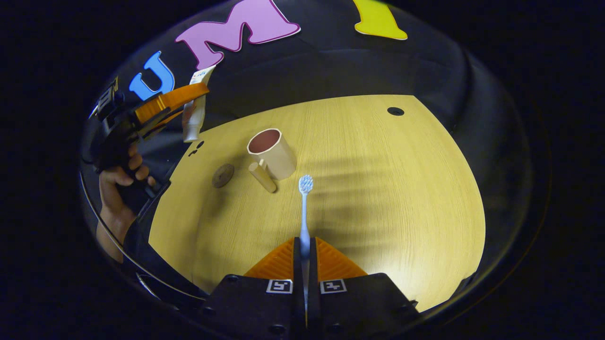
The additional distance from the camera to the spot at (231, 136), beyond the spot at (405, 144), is twenty-six centimetres.
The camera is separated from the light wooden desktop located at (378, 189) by twenty-six centimetres.
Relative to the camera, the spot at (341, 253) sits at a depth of eleven centimetres.
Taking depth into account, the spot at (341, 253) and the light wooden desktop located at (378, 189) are nineteen centimetres apart.
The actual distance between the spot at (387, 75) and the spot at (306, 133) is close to thirty-six centimetres.
